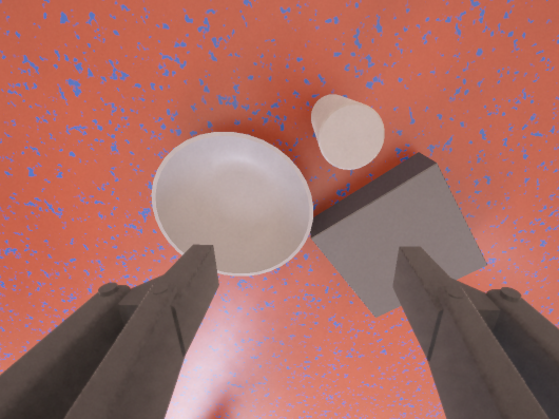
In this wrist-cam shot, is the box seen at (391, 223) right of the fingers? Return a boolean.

true

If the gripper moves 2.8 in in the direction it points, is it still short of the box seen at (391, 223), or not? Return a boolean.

true

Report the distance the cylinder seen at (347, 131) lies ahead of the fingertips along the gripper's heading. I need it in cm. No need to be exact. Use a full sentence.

The approach-axis offset between the TCP and the cylinder seen at (347, 131) is 4 cm.

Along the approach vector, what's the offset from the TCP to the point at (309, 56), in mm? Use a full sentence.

In the gripper's forward direction, the gap from the tips to the point at (309, 56) measures 126 mm.

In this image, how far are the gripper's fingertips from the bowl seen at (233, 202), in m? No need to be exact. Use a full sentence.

The straight-line distance between the gripper tips and the bowl seen at (233, 202) is 0.14 m.

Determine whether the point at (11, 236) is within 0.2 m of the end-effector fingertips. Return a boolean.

false

